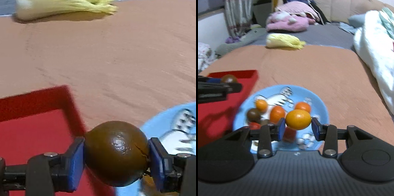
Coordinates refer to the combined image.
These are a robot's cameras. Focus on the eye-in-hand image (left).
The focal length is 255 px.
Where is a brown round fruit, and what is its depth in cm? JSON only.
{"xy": [117, 153], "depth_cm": 13.3}
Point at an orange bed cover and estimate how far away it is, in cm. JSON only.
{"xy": [152, 54], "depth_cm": 40.0}
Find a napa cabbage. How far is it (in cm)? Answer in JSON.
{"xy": [63, 0], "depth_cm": 48.7}
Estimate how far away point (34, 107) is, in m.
0.295
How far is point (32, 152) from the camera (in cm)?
25.5
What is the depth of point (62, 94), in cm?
30.0
